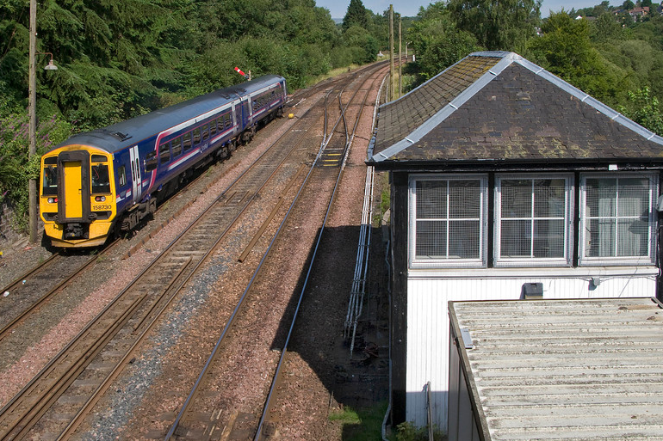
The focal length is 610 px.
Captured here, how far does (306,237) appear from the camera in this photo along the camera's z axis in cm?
1635

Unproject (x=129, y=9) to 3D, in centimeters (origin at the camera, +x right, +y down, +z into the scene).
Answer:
(-760, -797, 2289)

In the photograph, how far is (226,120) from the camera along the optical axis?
24078 mm

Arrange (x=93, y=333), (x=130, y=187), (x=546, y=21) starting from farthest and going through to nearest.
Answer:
(x=546, y=21), (x=130, y=187), (x=93, y=333)

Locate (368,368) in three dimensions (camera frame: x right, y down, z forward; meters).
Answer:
(0.63, 2.56, 10.51)

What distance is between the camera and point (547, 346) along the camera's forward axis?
6154mm

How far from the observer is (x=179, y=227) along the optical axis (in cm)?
1721

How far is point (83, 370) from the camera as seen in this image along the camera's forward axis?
33.4 ft

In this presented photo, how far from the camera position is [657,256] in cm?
824

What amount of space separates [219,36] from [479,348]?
50.1m

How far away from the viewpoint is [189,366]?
1032 cm

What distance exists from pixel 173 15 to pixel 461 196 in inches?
1052

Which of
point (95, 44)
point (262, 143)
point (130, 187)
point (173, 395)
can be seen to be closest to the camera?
point (173, 395)

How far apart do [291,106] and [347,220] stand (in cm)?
2290

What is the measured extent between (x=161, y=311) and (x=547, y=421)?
8.86 meters

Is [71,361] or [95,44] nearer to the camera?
[71,361]

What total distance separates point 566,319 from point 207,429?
5.14 m

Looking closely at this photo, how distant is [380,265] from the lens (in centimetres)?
1470

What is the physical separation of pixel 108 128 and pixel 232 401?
10077 millimetres

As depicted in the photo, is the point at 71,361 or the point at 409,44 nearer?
the point at 71,361

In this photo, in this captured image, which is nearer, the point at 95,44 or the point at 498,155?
the point at 498,155

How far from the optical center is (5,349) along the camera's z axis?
10.9 metres

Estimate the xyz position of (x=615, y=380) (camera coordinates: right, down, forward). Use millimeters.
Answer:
(2535, 1431, 5418)
